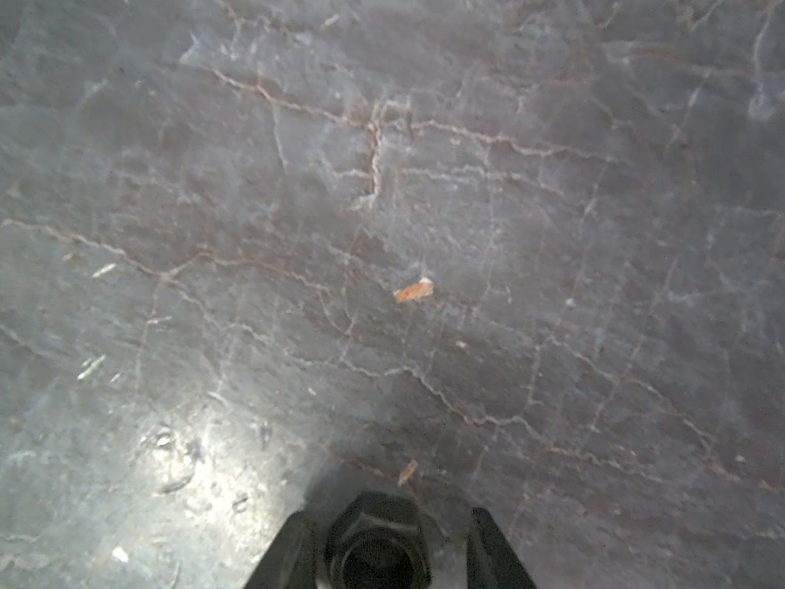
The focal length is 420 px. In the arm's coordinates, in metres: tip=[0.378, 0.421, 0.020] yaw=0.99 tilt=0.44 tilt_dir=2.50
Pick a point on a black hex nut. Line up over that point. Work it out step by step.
Black hex nut: pixel (378, 556)
Where the gripper would land: (395, 545)
Error right in the image ~ -0.004 m
Error up in the image ~ -0.001 m
Image right, in the arm's axes = (cos(yaw), sin(yaw)) = (cos(0.99), sin(0.99)) = (0.549, 0.836)
Image up, in the arm's axes = (-sin(yaw), cos(yaw)) = (-0.836, 0.549)
Move = error right * image right + error up * image up = -0.004 * (0.549, 0.836) + (-0.001) * (-0.836, 0.549) = (-0.001, -0.004) m
Target = tip + move = (0.378, 0.421) + (-0.001, -0.004) = (0.377, 0.417) m
Distance to move = sqrt((-0.001)**2 + (-0.004)**2) = 0.004 m
Lined up before moving (within 0.02 m)? 0.004 < 0.02, so yes
